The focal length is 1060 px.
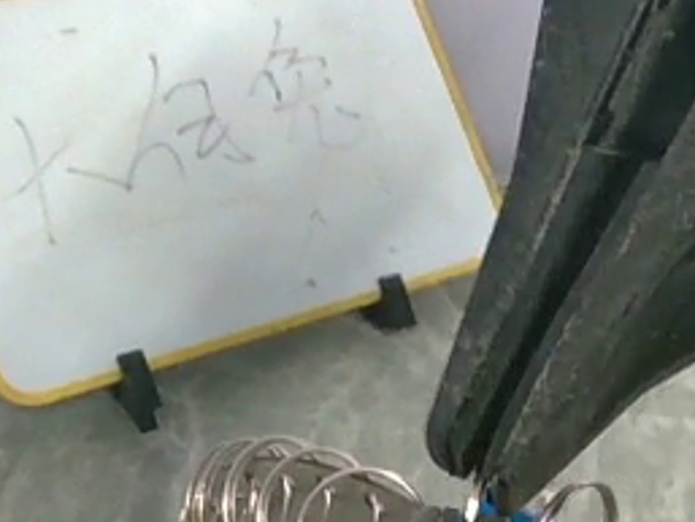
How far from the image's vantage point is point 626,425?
563 mm

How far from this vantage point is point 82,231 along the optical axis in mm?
567

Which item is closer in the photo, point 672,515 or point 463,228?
point 672,515

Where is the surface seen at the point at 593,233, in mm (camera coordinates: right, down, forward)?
(31, -3, 132)

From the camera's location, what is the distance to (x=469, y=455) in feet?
0.456

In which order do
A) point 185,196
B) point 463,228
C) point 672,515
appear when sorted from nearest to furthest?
point 672,515
point 185,196
point 463,228

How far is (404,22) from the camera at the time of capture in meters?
0.660

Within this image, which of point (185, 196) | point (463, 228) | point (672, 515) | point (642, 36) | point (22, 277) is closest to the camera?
point (642, 36)

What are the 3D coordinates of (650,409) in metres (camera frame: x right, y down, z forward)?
(0.169, 0.082, 0.573)

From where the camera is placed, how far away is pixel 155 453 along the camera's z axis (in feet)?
1.789

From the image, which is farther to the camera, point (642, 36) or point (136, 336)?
point (136, 336)

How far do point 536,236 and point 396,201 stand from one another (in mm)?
492

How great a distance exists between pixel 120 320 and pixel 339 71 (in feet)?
0.638

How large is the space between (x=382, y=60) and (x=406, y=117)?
0.119 ft

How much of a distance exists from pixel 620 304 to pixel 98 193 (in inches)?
18.90

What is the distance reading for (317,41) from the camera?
2.099 ft

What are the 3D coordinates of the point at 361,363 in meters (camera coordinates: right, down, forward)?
(0.008, 0.058, 0.596)

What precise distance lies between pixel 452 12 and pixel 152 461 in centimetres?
37.0

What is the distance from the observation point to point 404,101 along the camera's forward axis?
25.35 inches

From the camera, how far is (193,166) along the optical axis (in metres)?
0.595

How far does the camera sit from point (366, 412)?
569 mm

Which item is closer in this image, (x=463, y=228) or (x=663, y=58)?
(x=663, y=58)
